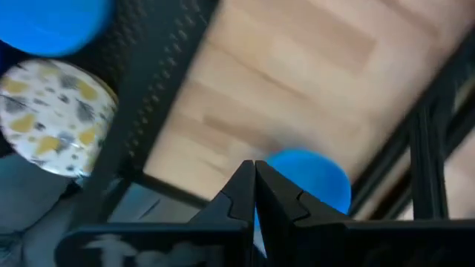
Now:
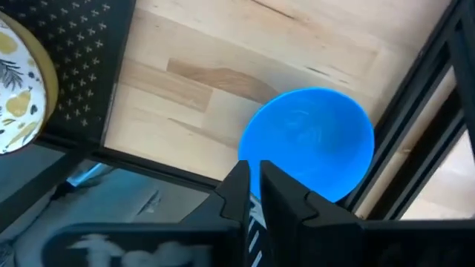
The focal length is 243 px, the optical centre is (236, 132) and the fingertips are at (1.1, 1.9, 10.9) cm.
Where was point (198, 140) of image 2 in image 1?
[218, 176]
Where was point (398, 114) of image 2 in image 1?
[369, 176]
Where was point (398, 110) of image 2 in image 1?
[370, 173]
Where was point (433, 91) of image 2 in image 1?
[396, 166]
